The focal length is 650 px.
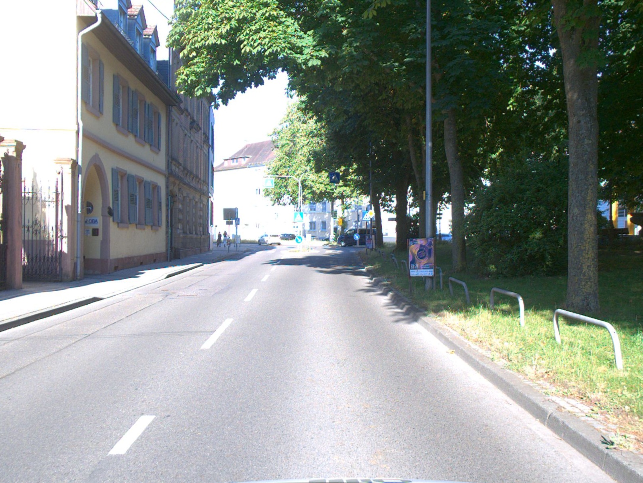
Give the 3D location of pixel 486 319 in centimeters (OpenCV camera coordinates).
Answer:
(248, 111, 972)

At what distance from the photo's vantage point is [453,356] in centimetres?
814

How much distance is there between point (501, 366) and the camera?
6.98m

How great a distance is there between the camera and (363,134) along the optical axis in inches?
1618

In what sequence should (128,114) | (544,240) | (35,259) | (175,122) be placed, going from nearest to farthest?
(544,240), (35,259), (128,114), (175,122)

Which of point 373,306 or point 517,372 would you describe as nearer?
point 517,372

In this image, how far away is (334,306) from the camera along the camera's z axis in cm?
1344

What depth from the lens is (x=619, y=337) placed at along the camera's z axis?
789cm

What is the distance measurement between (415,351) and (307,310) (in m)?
4.43

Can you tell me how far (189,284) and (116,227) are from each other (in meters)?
6.88

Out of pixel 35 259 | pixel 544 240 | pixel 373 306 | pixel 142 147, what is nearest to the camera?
pixel 373 306

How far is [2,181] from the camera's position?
1545cm

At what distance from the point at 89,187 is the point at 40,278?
4817mm

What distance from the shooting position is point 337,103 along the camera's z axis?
3076 cm

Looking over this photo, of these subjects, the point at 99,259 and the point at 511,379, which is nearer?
the point at 511,379

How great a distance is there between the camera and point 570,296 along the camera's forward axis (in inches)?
470

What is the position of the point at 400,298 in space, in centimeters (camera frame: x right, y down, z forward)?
(176, 120, 1435)

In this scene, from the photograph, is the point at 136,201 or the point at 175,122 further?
the point at 175,122

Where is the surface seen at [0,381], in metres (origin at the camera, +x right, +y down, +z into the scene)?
(-3.36, 1.39, 6.82)

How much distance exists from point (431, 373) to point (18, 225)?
12.4m

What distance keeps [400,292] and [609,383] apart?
9891mm

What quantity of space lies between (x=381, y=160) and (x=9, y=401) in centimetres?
3672

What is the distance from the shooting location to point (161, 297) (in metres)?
15.6
